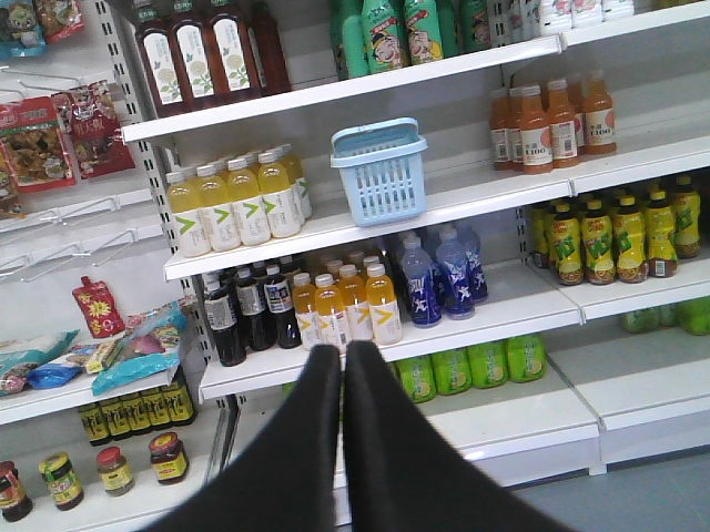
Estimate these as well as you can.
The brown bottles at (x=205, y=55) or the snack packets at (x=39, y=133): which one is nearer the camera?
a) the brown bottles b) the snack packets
a

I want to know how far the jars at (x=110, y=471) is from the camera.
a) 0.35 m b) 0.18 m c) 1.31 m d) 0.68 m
c

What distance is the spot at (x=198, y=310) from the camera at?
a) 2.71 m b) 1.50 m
b

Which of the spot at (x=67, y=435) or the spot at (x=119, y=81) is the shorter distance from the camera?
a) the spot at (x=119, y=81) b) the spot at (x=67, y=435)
a

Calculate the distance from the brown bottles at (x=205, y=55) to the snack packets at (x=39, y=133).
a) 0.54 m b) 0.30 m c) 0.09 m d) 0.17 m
a

